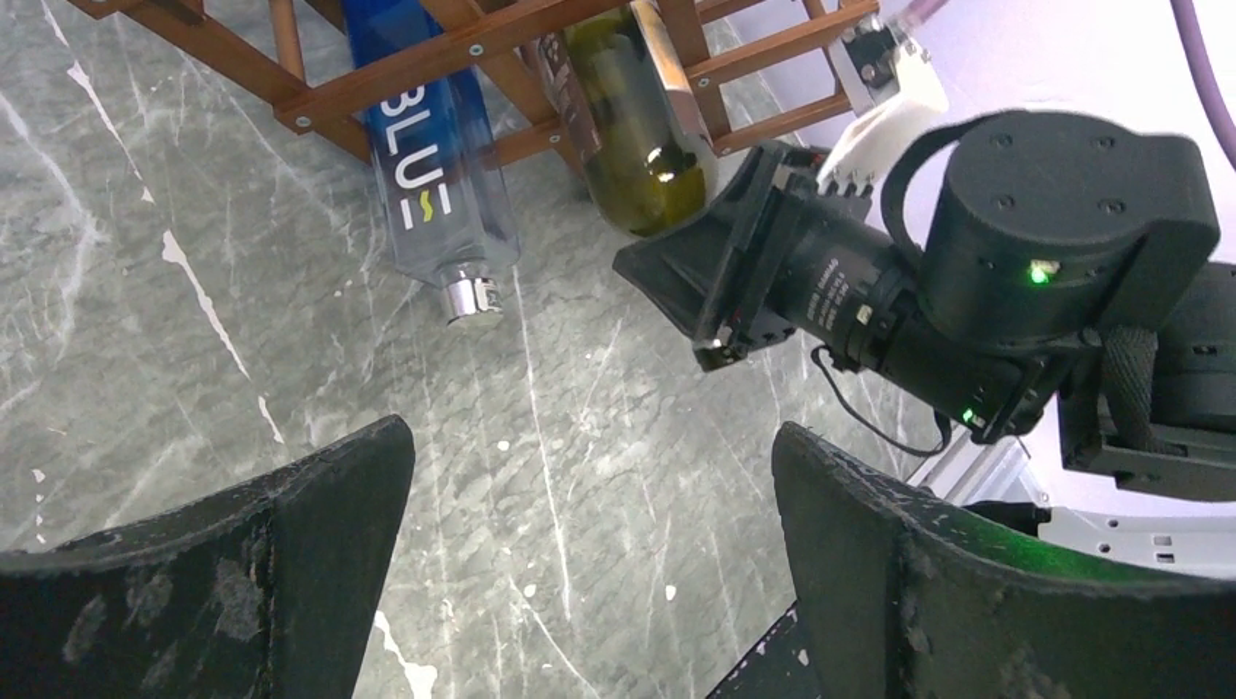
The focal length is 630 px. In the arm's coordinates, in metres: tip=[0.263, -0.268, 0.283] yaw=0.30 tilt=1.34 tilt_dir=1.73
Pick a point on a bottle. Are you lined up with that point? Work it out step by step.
Bottle: pixel (615, 76)
Spot straight below the gripper: (376, 544)
Error right in the picture ≈ 0.057 m
Error up in the picture ≈ 0.232 m
Picture right, in the arm's axes = (cos(yaw), sin(yaw)) = (cos(0.30), sin(0.30)) = (0.955, 0.296)
Picture up, in the arm's axes = (-sin(yaw), cos(yaw)) = (-0.296, 0.955)
Move = error right × picture right + error up × picture up = 0.057 × (0.955, 0.296) + 0.232 × (-0.296, 0.955) = (-0.014, 0.238) m
New position = tip + move = (0.263, -0.268) + (-0.014, 0.238) = (0.249, -0.030) m
Distance to move = √((-0.014)² + 0.238²) = 0.238 m
Lined up (within 0.02 m)? 0.238 ≥ 0.02, so no
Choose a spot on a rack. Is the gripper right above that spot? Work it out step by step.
Rack: pixel (491, 28)
Spot straight below the gripper: (376, 544)
Error right in the picture ≈ -0.011 m, ignoring height (the point only appears right of the landing spot because of the viewpoint)
Error up in the picture ≈ 0.231 m
Picture right, in the arm's axes = (cos(yaw), sin(yaw)) = (cos(0.30), sin(0.30)) = (0.955, 0.296)
Picture up, in the arm's axes = (-sin(yaw), cos(yaw)) = (-0.296, 0.955)
Move = error right × picture right + error up × picture up = -0.011 × (0.955, 0.296) + 0.231 × (-0.296, 0.955) = (-0.079, 0.217) m
New position = tip + move = (0.263, -0.268) + (-0.079, 0.217) = (0.184, -0.051) m
Distance to move = √((-0.079)² + 0.217²) = 0.231 m
Lined up (within 0.02 m)? 0.231 ≥ 0.02, so no
